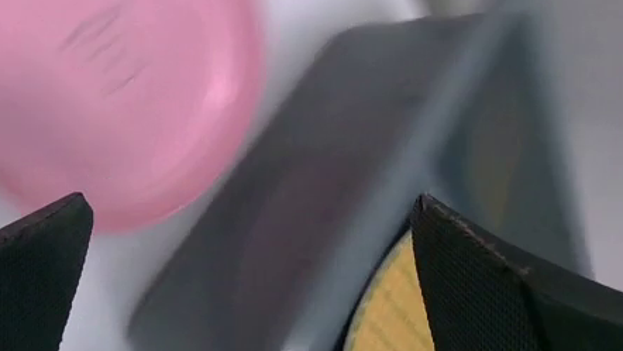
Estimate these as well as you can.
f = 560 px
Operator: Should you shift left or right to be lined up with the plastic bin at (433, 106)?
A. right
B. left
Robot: A
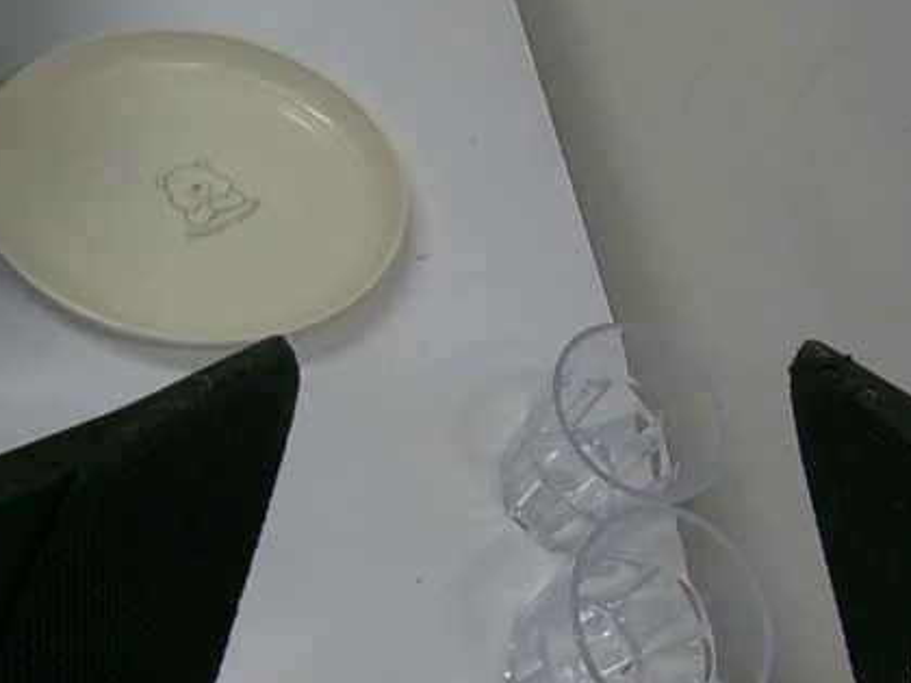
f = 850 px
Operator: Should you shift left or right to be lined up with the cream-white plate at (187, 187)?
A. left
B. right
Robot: A
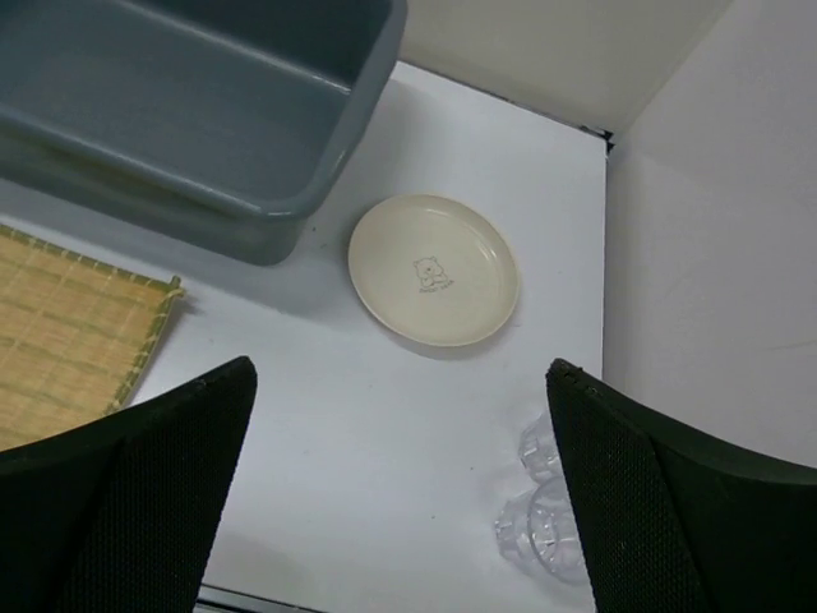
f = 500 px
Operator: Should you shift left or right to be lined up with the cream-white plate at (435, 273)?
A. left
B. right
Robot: B
